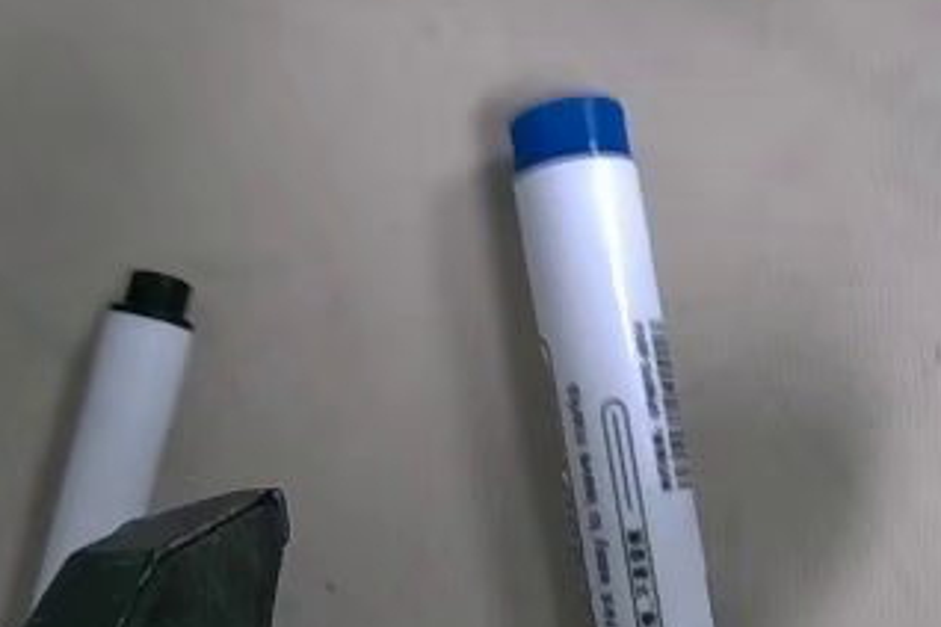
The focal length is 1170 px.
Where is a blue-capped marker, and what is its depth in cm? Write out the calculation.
Pixel: (634, 563)
Edge pixels: (588, 588), (704, 568)
Size in the image = sqrt((704 - 588)**2 + (588 - 568)**2) = 118 px
True size ~ 1.2 cm
Depth = focal length * true size / size in the image = 1170 * 1.2 / 118 = 11.9 cm
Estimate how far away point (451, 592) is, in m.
0.130
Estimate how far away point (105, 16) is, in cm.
13.4
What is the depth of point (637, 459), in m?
0.120
